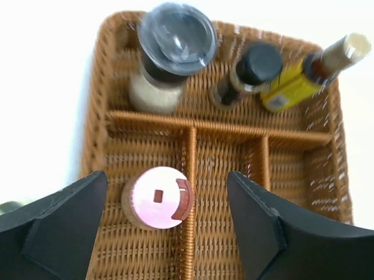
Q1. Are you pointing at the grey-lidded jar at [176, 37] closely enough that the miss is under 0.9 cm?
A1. No.

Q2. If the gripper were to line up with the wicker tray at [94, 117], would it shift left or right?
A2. left

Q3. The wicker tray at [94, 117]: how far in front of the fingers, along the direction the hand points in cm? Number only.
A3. 10.6

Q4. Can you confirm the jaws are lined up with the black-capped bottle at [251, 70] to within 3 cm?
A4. No.

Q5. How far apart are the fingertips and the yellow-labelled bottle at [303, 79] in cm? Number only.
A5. 19.8

